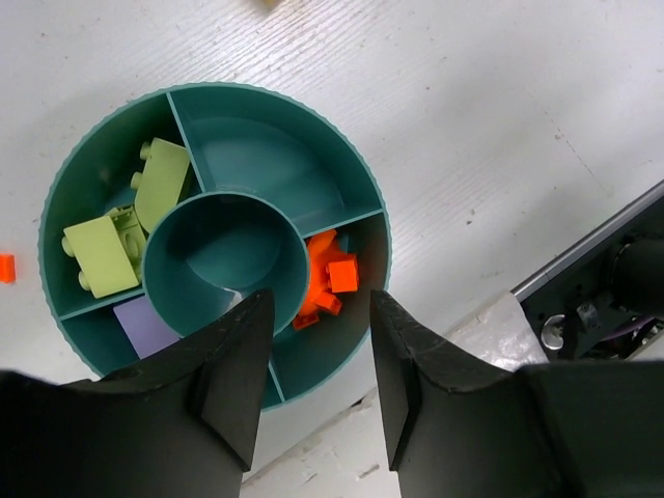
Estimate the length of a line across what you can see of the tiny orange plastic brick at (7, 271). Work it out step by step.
Real size ~ 1.7 cm
Endpoints: (7, 254), (7, 283)
Size in the image = 283 - 254 = 29 px
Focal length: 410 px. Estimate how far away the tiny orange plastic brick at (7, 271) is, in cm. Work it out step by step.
Depth = focal length * real size / size in the image = 410 * 1.7 / 29 = 24.0 cm
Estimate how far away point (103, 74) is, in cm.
23.5
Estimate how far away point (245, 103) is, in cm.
18.9
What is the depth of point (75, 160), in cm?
15.7
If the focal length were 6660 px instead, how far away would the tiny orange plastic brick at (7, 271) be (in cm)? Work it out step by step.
Depth = focal length * real size / size in the image = 6660 * 1.7 / 29 = 390.4 cm
